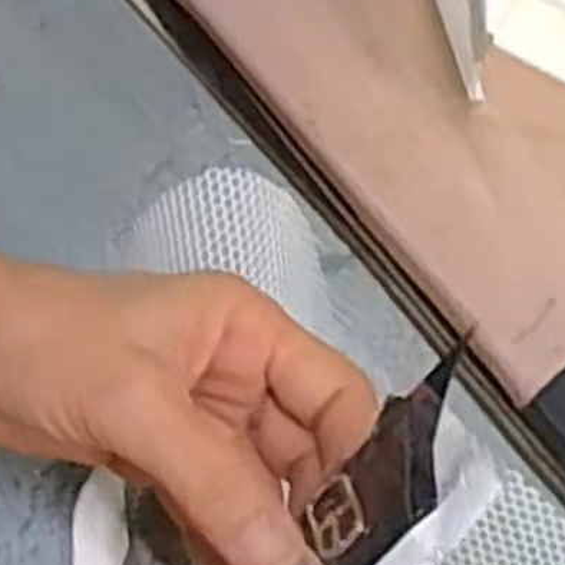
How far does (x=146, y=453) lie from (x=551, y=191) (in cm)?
18.9

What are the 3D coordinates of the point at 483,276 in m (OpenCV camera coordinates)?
(0.071, -0.002, 0.401)

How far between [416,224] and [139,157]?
0.114 metres

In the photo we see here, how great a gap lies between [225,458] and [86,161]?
0.187 metres

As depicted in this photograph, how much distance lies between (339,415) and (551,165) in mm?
147

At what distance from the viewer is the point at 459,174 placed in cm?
40.8

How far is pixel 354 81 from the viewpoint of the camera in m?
0.415

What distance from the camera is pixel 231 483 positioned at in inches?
11.43

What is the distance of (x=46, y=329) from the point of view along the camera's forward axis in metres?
0.307

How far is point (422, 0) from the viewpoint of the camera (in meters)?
0.420

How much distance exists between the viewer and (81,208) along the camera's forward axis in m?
0.435

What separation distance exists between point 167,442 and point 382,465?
5.6cm

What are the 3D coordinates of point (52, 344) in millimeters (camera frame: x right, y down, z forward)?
(-63, 17, 304)

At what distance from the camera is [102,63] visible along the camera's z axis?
1.492 ft

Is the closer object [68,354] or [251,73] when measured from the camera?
[68,354]

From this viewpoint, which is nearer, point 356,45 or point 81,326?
point 81,326

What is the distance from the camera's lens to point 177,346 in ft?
1.008

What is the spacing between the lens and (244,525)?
0.291 m

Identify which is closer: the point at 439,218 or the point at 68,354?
the point at 68,354

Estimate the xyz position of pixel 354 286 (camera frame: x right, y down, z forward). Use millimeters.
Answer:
(28, 1, 444)

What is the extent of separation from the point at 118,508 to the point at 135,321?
4.75 inches
